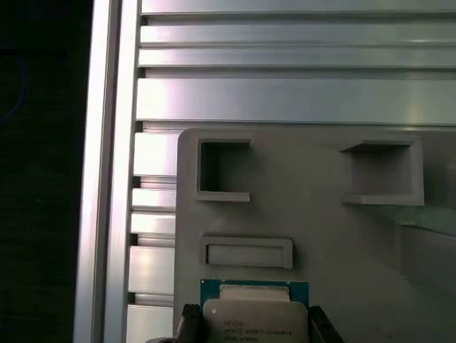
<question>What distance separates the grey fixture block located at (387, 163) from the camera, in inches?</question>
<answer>8.4 in</answer>
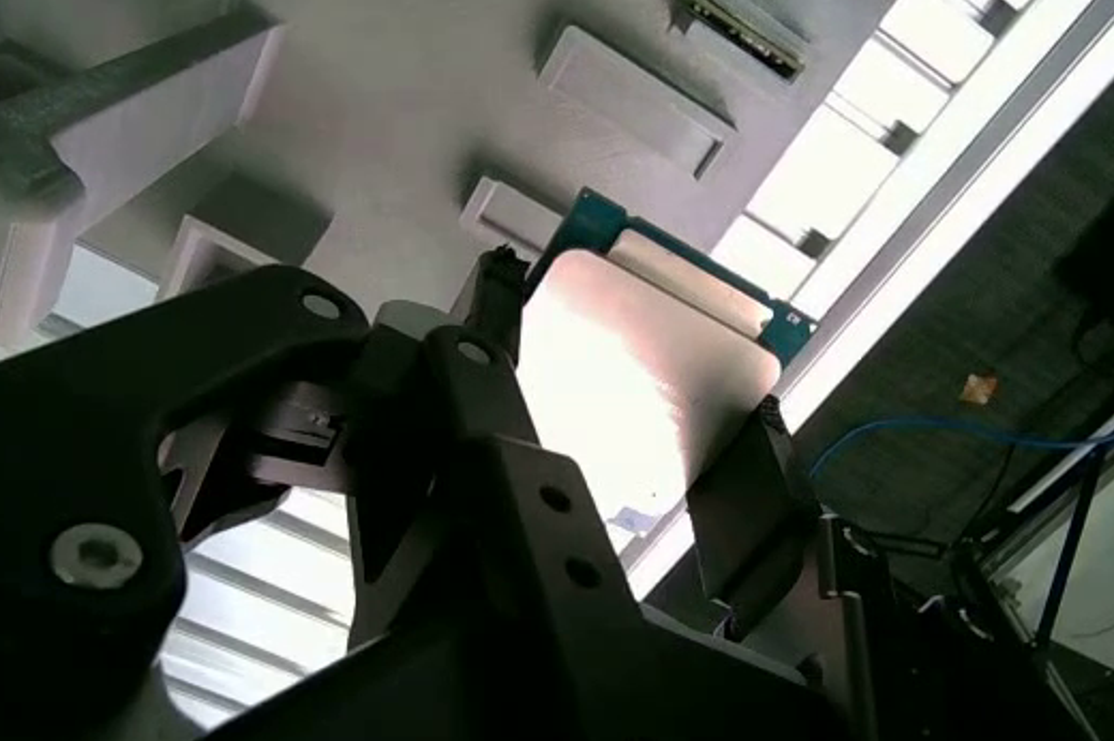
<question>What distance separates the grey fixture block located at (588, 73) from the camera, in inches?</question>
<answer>9.0 in</answer>
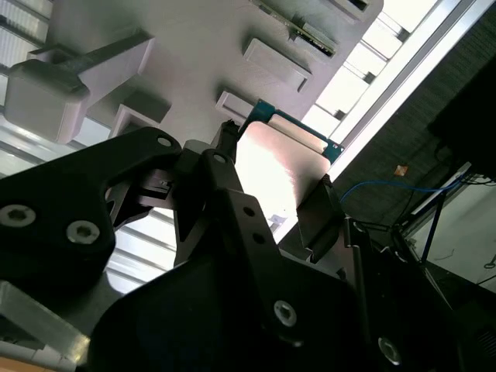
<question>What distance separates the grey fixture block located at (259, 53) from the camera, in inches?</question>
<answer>9.4 in</answer>
